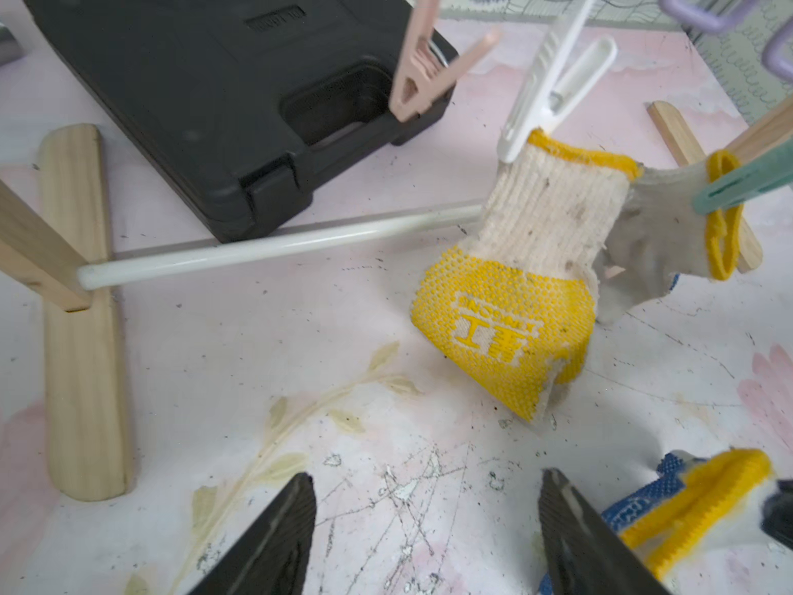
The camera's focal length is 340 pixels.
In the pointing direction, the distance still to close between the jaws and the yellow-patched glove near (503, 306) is 11.6 centimeters.
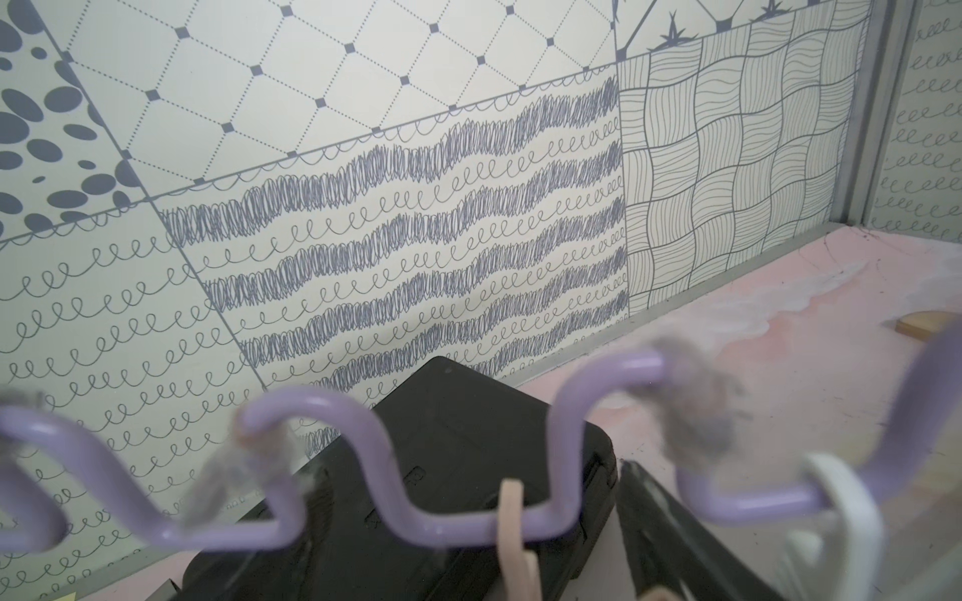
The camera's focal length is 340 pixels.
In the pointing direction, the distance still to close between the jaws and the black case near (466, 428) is 11.7 centimeters.
